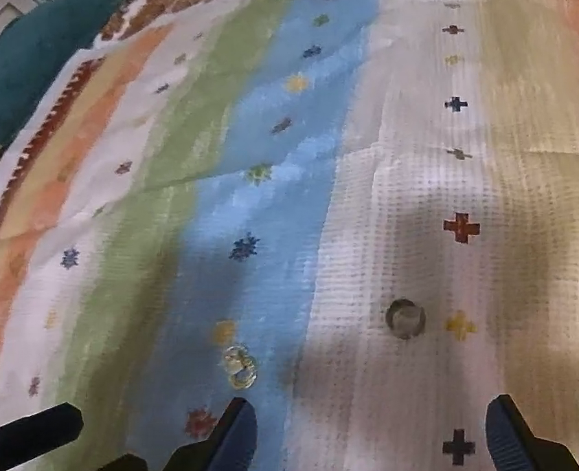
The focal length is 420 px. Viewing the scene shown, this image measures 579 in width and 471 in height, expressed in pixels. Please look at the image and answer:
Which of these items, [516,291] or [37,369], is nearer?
[516,291]

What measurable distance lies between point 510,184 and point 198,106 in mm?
310

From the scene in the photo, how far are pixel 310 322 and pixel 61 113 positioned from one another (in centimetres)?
63.9

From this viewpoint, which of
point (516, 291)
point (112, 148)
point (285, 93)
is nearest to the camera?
point (516, 291)

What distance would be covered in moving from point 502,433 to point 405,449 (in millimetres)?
90

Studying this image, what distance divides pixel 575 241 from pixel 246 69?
35.2 cm

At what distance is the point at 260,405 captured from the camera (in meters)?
0.210

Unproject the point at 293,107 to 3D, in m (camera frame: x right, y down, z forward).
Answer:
(0.000, -0.107, 0.344)

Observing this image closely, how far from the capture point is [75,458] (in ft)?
0.770

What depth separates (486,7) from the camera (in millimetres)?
340

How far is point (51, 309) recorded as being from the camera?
332 mm

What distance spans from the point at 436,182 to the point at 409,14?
0.236 meters

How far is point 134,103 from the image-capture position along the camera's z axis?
0.491m

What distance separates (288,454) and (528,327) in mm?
133

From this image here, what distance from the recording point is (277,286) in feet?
0.811

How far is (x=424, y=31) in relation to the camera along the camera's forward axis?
1.131 feet

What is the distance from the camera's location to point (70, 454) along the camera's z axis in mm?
238

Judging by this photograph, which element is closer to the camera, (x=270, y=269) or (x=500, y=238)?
(x=500, y=238)

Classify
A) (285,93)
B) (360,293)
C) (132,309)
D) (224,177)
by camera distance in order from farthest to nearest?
1. (285,93)
2. (224,177)
3. (132,309)
4. (360,293)

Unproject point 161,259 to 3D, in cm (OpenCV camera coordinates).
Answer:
(-9.5, 1.5, 30.5)

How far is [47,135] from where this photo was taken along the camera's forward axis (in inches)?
24.02

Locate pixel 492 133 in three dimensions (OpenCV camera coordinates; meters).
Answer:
(0.127, -0.070, 0.246)
